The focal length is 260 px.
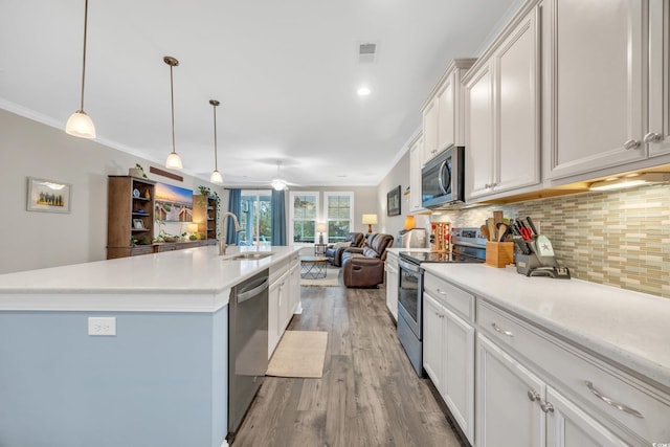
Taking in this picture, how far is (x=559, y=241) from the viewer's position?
4.88 feet

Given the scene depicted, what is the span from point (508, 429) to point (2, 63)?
4.67 m

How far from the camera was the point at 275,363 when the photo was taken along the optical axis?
89.5 inches

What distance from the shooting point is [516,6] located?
1690mm

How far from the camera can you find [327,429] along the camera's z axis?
1.57 m

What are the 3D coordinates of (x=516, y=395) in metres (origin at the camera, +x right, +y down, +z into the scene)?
(0.69, 0.65, 0.98)

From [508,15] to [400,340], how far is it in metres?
2.82

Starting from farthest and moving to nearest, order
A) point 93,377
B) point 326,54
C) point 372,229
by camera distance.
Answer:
point 372,229
point 326,54
point 93,377

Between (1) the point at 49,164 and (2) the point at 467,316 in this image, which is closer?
(2) the point at 467,316

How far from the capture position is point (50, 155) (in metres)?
3.58

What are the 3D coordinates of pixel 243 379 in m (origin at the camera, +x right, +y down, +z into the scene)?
(-0.55, 0.94, 1.55)

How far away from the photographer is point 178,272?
1.57m

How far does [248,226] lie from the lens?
353 inches

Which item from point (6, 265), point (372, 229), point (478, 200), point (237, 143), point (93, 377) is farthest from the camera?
point (372, 229)

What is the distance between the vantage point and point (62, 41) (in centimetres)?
212

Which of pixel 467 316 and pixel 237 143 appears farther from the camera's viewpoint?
pixel 237 143

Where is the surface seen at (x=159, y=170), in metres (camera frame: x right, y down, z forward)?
(-4.01, -1.22, 5.91)

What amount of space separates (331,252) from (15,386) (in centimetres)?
648

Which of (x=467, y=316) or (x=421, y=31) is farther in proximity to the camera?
(x=421, y=31)

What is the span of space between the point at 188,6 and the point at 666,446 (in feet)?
9.33

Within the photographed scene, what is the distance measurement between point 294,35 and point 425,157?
1646 millimetres

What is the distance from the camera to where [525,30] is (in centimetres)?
133

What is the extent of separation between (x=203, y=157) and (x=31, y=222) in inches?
116
